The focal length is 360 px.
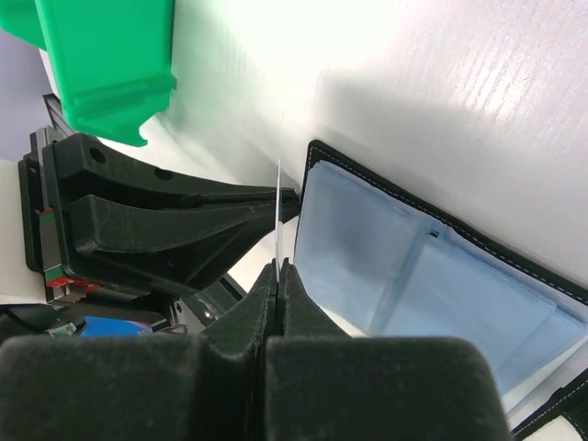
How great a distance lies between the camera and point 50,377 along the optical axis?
0.032 metres

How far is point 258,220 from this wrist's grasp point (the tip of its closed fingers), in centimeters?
5.9

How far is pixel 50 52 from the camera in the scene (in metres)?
0.198

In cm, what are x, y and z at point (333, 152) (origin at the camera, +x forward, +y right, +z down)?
(18.3, 1.9, -3.5)

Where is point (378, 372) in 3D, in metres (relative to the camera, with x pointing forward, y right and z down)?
(0.032, 0.007, 0.013)

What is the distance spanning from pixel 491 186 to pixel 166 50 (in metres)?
0.230

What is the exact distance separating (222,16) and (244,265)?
19.5 centimetres

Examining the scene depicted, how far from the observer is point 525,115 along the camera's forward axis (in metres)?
0.118

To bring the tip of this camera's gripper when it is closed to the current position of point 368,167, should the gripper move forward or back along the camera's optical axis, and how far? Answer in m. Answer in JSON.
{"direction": "forward", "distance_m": 0.025}

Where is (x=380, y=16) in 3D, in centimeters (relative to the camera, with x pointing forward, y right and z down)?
(13.9, 3.3, -8.0)

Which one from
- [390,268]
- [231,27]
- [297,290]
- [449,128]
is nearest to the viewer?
[297,290]

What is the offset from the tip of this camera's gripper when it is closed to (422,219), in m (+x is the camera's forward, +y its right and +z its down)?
(0.009, 0.061, -0.021)

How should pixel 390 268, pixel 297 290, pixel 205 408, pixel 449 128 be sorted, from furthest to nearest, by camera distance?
pixel 390 268, pixel 449 128, pixel 297 290, pixel 205 408

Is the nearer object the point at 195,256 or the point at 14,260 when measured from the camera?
the point at 14,260

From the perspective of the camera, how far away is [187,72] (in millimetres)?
253

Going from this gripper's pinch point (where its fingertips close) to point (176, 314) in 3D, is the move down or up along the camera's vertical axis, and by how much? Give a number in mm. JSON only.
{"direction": "down", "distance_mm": 32}

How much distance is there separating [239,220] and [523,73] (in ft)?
0.438

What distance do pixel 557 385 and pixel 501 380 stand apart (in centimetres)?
2.1

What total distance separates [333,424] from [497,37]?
12.9cm

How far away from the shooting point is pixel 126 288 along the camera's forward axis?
15.3cm

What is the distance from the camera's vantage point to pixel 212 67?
0.230 meters

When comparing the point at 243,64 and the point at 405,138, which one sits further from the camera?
the point at 243,64

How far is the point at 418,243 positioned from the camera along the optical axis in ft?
0.520

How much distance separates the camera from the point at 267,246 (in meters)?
0.277

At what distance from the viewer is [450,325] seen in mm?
164

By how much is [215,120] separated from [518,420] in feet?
0.807
